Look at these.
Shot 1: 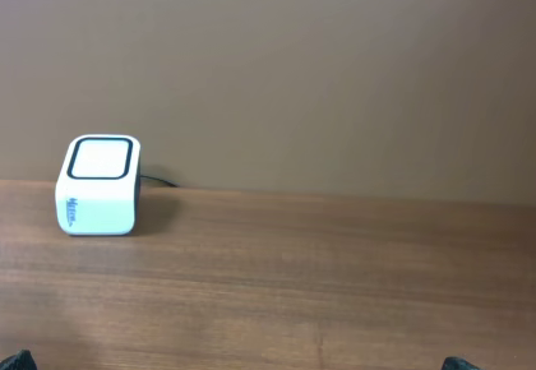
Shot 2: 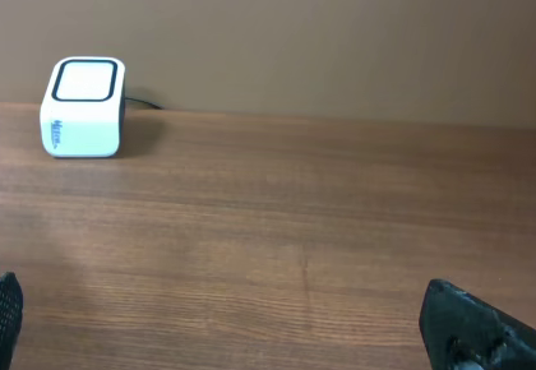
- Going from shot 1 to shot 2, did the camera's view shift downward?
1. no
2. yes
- 2.
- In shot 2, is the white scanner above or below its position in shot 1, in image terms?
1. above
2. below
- 1.
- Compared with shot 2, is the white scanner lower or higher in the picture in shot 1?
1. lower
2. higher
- 1.
